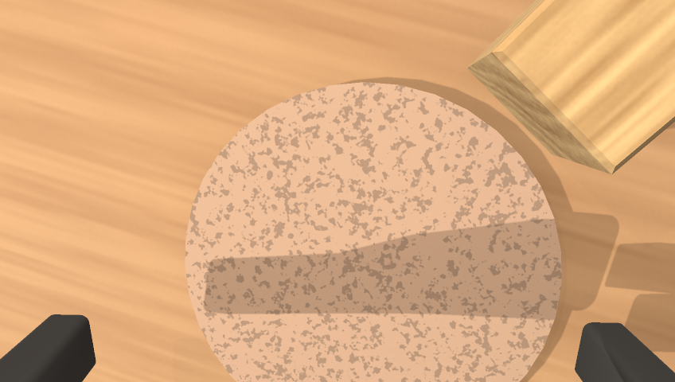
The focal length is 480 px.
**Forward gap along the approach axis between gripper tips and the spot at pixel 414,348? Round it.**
1 cm or so.

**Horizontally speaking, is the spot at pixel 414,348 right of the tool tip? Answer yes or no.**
yes

